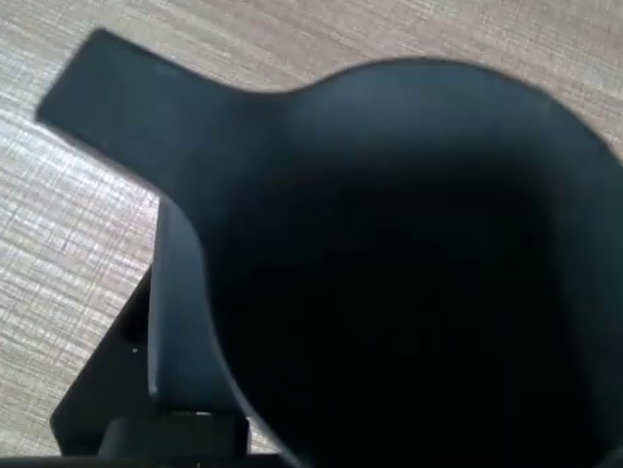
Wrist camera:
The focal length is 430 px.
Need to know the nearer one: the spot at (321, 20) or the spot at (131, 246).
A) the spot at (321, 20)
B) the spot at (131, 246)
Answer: B
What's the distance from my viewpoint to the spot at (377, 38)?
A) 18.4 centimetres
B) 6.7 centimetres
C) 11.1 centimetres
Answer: A
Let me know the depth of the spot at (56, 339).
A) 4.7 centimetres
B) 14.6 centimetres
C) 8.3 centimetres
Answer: B
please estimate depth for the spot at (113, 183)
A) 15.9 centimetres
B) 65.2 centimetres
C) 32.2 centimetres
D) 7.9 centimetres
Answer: A
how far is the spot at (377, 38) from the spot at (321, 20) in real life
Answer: 2.5 centimetres
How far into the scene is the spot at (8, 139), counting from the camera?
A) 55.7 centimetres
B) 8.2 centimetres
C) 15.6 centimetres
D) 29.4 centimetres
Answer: C
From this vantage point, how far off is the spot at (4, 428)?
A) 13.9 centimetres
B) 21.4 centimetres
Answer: A
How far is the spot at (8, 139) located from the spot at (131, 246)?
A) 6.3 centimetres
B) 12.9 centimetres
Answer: A
